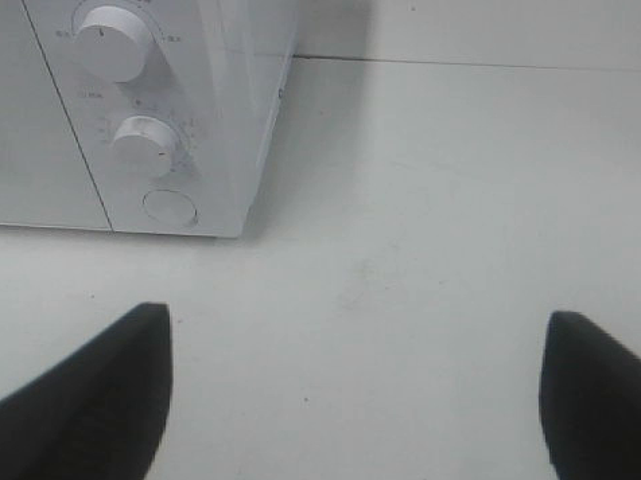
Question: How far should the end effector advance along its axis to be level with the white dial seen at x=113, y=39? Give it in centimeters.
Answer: 24.9 centimeters

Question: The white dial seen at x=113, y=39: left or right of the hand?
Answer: left

